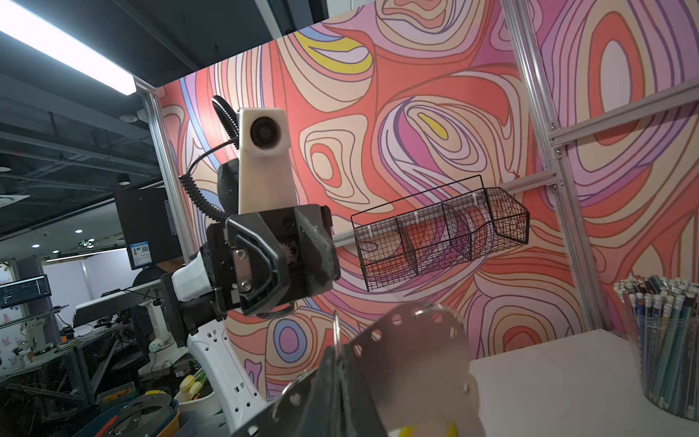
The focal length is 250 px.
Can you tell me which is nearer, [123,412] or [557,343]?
[557,343]

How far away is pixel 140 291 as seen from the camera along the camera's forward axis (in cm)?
79.8

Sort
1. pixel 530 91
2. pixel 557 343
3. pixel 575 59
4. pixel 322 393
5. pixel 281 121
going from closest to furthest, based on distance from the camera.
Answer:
1. pixel 322 393
2. pixel 281 121
3. pixel 575 59
4. pixel 557 343
5. pixel 530 91

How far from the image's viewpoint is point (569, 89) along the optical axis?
1.876 feet

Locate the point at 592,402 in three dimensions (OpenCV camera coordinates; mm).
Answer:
(462, 309, 438)

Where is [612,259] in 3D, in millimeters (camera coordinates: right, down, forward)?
(651, 90, 572)

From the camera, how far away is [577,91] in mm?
557

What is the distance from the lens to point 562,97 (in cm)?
59.6

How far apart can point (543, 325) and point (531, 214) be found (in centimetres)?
28.1

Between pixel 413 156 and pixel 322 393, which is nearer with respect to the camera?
pixel 322 393

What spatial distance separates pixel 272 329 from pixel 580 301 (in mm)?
845

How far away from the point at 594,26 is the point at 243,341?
1096 mm

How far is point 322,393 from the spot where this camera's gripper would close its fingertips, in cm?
2.7

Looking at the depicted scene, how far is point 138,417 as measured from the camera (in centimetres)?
64.1

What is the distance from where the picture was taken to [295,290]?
188mm

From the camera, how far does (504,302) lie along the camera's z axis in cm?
66.6

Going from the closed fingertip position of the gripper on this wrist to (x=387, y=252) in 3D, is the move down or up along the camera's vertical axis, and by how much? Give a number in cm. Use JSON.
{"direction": "down", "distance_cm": 3.9}

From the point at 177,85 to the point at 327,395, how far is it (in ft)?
3.057

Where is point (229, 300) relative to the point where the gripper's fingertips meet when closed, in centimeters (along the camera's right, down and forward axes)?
(-8.1, 1.0, 9.6)

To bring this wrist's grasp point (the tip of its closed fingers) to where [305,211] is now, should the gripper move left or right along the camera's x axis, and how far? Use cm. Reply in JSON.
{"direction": "left", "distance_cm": 2.0}

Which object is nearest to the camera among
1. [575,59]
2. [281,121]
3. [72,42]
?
[281,121]

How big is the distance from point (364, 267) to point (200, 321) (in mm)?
397

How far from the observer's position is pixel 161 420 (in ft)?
2.008

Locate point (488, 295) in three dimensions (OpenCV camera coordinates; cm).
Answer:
(42.2, 20.0, 67.0)

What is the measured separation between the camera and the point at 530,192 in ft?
2.150

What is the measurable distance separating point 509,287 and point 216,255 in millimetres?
754

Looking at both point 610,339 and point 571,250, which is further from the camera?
point 571,250
